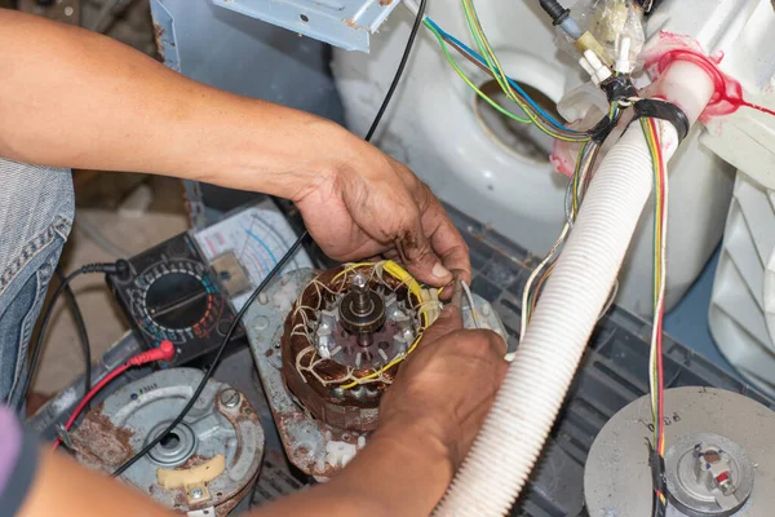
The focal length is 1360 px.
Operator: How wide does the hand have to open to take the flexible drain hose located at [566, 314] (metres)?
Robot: 0.04 meters
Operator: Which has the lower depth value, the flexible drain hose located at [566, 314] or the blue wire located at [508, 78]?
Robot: The flexible drain hose
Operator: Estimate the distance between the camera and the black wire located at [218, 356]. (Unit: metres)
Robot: 1.26 meters
